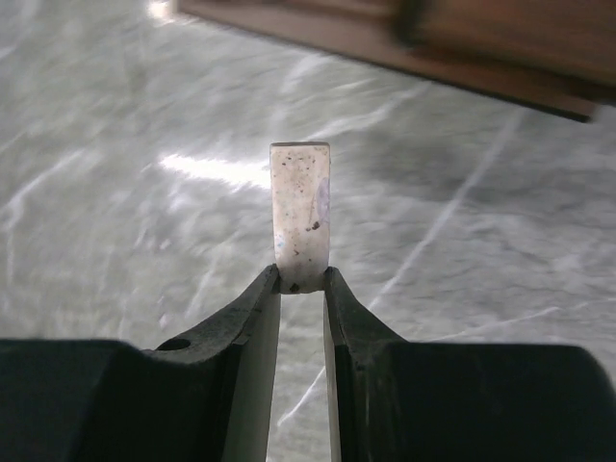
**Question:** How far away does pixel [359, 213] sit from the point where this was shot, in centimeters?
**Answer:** 21.8 centimeters

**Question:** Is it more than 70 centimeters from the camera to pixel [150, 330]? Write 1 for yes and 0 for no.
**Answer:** 0

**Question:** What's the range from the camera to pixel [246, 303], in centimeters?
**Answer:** 10.3 centimeters

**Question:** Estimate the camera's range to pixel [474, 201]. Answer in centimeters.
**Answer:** 20.0 centimeters

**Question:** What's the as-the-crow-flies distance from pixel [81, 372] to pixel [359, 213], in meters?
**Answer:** 0.192 meters

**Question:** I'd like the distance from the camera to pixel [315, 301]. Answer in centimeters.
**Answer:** 10.5 centimeters

